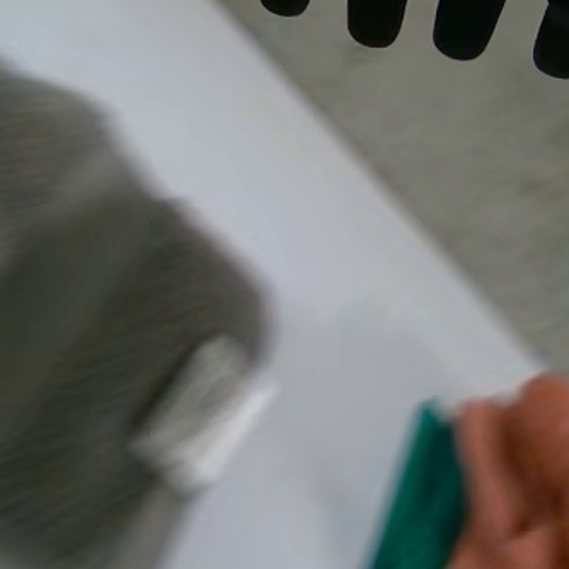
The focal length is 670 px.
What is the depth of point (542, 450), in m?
0.31
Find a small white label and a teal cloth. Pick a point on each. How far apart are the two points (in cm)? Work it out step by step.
Small white label: at (205, 414), depth ≈ 30.0 cm
Teal cloth: at (430, 559), depth ≈ 28.5 cm
Difference in the image plane ≈ 11.4 cm
Depth difference = 30.0 - 28.5 = 1.5 cm
Straight-line distance = √(difference in the image plane² + depth difference²) = √(11.4² + 1.5²) = 11.5 cm
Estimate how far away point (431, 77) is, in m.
0.61
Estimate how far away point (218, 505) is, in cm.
27.3
